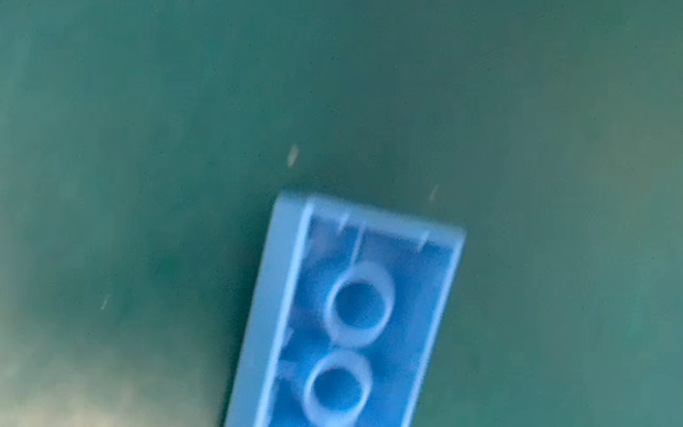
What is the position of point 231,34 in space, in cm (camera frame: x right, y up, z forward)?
(-2.4, 3.3, 12.5)

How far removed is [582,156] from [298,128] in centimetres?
6.9

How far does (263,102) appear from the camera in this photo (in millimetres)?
129

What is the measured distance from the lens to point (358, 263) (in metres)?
0.116

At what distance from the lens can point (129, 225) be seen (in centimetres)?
11.9

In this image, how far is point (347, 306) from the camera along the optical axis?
0.394ft

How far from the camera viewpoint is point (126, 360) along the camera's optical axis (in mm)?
121

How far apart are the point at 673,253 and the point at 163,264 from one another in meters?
0.127

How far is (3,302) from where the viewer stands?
0.110 m

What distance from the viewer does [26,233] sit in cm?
11.1

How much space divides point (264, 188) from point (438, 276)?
0.039 metres

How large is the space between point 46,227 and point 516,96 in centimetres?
10.6

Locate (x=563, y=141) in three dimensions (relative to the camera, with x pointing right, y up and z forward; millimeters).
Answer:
(47, 13, 158)

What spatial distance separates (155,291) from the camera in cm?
12.2

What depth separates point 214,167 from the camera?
0.126 m

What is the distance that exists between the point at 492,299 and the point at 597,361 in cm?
3.5

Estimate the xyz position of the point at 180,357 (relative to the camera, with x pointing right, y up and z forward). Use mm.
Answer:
(-36, -30, 126)
